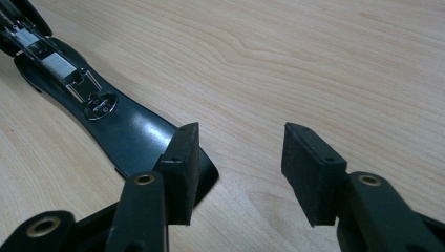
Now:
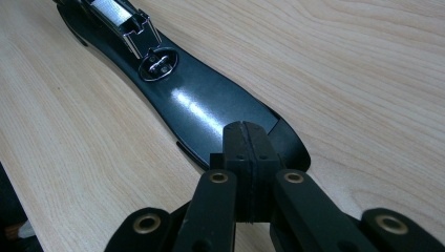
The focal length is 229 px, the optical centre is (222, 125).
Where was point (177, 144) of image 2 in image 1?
[115, 170]
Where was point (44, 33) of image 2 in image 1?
[0, 82]
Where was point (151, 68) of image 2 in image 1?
[95, 109]
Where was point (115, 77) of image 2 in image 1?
[66, 117]
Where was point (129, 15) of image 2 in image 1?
[74, 68]
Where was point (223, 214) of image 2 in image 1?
on the gripper
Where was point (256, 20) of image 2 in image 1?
[185, 66]
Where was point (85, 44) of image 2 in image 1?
[39, 91]
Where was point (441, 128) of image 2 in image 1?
hidden
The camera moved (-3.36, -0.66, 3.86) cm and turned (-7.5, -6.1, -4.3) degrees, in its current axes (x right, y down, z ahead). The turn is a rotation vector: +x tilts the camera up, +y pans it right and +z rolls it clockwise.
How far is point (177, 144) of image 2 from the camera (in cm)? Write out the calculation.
Same point in image 1: (115, 170)
Lens distortion: small
Corrected for the turn = (115, 170) rotated by (7.5, 6.1, 4.3) degrees = (143, 131)
Parallax in x = 143 - 177 = -34 px
Pixels from centre = 143 - 222 = -79 px
Depth = (focal length * move right - pixels from centre * move ahead) / parallax = (229 * (-3.36) - (-79) * 3.86) / (-34) = (-769.44 - (-304.94)) / (-34) = -464.5 / (-34) = 13.7 cm
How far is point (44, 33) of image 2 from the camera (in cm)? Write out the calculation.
Same point in image 1: (0, 82)
Lens distortion: small
Corrected for the turn = (0, 82) rotated by (7.5, 6.1, 4.3) degrees = (41, 40)
Parallax in y = 40 - 33 = 7 px, too small to triangulate
Depth ~ 21.1 cm
